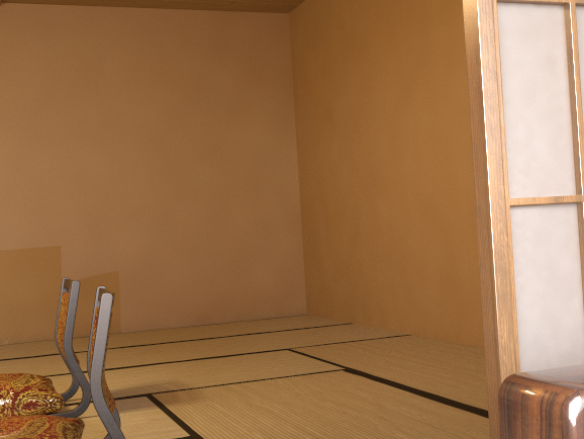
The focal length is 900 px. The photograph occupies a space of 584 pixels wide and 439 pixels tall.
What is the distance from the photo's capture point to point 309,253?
727 cm

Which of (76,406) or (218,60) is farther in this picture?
(218,60)

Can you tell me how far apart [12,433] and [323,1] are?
4.75m

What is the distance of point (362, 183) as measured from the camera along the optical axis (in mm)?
6175

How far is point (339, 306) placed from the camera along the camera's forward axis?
6.69 meters

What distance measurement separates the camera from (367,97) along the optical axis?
6.02 metres

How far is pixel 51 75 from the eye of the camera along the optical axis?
683 centimetres

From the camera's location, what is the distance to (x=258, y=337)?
6011mm

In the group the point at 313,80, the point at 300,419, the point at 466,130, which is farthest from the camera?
the point at 313,80

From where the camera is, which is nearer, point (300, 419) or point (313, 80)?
point (300, 419)

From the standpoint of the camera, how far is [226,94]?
7256 millimetres

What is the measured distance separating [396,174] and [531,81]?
2797 mm

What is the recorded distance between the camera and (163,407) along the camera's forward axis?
3.72m

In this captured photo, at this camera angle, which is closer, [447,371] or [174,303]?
[447,371]

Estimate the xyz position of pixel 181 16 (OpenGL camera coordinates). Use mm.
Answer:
(-873, 1605, -7157)

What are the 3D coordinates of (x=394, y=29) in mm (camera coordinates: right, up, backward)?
(641, 1185, -5566)

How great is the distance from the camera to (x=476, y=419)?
3.06 meters

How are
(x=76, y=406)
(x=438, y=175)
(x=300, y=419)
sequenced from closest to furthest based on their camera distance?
(x=300, y=419)
(x=76, y=406)
(x=438, y=175)

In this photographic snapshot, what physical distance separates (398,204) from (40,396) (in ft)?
9.13

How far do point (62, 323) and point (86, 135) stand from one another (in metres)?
3.19

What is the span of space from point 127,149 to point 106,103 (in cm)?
38

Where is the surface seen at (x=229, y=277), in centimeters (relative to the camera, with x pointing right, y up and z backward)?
(-49, -46, -721)

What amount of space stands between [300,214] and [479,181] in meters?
6.18
